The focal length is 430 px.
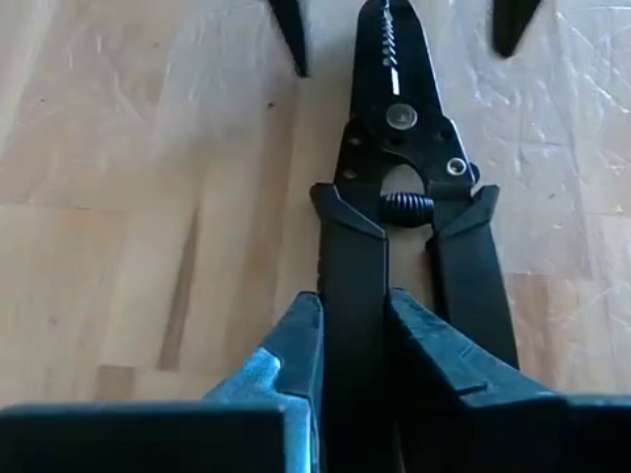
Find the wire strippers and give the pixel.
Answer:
(405, 197)

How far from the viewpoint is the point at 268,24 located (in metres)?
0.129

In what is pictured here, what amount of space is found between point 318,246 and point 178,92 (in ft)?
0.192

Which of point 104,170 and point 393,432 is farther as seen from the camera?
point 104,170

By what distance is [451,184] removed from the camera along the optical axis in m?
0.105

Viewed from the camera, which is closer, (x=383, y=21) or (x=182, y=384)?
(x=182, y=384)

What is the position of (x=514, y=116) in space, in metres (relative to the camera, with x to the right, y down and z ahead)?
(0.058, -0.035, 0.123)

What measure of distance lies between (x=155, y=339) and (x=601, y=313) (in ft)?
0.360

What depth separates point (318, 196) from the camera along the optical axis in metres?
0.106

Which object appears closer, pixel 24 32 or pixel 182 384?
pixel 182 384

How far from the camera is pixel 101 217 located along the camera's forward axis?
10.8cm

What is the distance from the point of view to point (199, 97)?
11.7 cm

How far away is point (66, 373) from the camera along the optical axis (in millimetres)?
95

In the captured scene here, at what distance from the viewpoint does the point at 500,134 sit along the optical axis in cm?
12.1

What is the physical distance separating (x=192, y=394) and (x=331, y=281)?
0.134ft

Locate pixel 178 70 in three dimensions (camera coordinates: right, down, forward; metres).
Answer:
(-0.039, -0.047, 0.120)

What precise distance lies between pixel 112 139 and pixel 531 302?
118mm

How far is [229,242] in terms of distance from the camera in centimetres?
10.5
